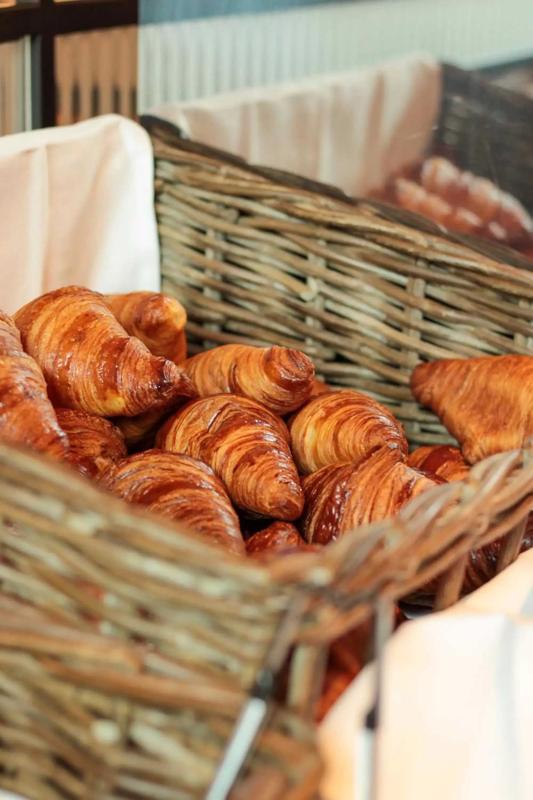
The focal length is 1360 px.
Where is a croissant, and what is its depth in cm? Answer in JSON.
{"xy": [94, 357], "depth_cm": 90.7}
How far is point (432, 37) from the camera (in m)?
1.269
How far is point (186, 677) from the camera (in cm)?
67.5
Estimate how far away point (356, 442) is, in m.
0.923
